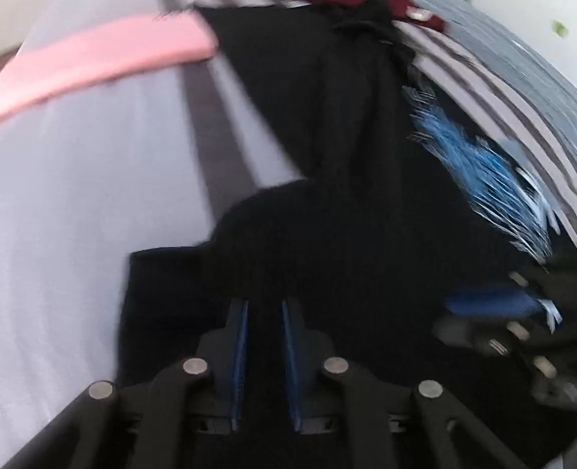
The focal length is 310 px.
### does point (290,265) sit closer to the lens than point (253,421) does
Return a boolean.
False

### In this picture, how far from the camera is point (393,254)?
Approximately 7.0 inches.

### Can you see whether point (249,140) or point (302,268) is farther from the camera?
The more distant is point (249,140).

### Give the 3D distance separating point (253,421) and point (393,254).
Roughly 4.8 inches.

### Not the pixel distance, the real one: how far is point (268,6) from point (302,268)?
Straight line: 16.7 inches.

